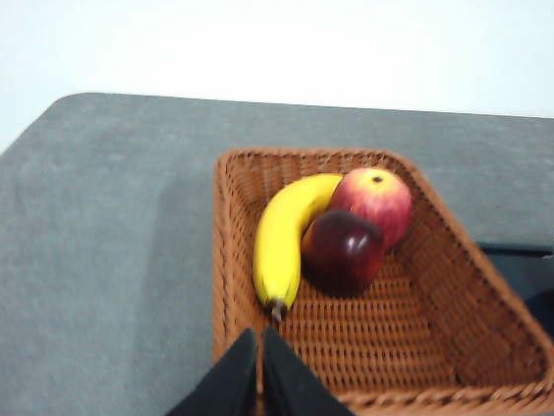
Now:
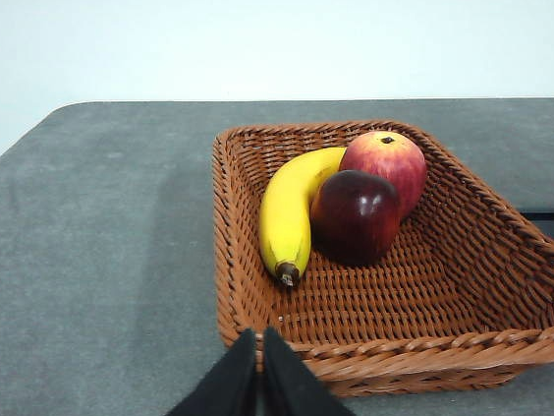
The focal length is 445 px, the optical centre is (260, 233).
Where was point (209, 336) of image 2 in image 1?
[202, 359]
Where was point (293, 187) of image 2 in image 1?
[287, 217]
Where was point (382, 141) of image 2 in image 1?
[372, 180]
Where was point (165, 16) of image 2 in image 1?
[171, 14]
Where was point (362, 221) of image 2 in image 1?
[348, 261]
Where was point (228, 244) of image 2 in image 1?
[224, 281]
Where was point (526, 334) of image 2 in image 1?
[481, 393]
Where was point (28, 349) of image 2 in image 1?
[37, 363]
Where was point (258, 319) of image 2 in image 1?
hidden
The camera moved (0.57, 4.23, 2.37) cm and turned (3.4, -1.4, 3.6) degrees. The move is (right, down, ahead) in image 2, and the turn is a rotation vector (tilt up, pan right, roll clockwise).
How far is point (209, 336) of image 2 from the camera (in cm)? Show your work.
Same point in image 1: (202, 359)
Lens distortion: small
With the camera's turn undone = (202, 359) rotated by (-3.4, 1.4, -3.6) degrees = (221, 391)
Shift in y = 391 - 336 = 55 px
Pixels from centre = 391 - 233 = 158 px
Depth = (focal length × move down - pixels from centre × move ahead) / shift = (445 × 4.23 - 158 × 2.37) / 55 = (1882.35 - 374.46) / 55 = 1507.89 / 55 = 27.4 cm
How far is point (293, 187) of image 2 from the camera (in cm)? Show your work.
Same point in image 1: (287, 217)
Lens distortion: small
With the camera's turn undone = (287, 217) rotated by (-3.4, 1.4, -3.6) degrees = (298, 241)
Shift in y = 241 - 187 = 54 px
Pixels from centre = 241 - 233 = 8 px
Depth = (focal length × move down - pixels from centre × move ahead) / shift = (445 × 4.23 - 8 × 2.37) / 54 = (1882.35 - 18.96) / 54 = 1863.39 / 54 = 34.5 cm
